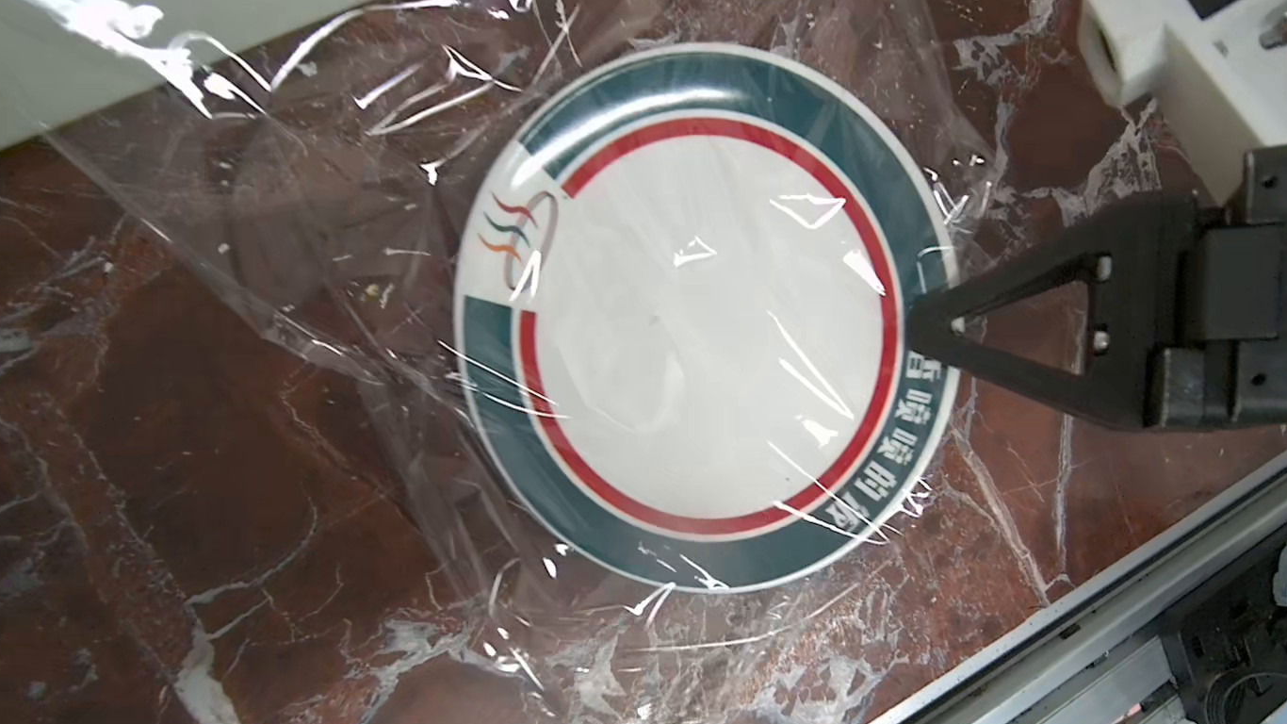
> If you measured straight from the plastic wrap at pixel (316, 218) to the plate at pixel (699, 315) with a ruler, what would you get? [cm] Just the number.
13.3
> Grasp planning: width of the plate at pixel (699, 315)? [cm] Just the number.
16.5
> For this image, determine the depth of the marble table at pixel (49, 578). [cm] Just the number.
18.4
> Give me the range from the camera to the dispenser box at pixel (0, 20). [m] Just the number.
0.189
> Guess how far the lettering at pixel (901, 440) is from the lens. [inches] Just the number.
9.7
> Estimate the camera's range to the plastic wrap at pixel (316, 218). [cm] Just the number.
21.2
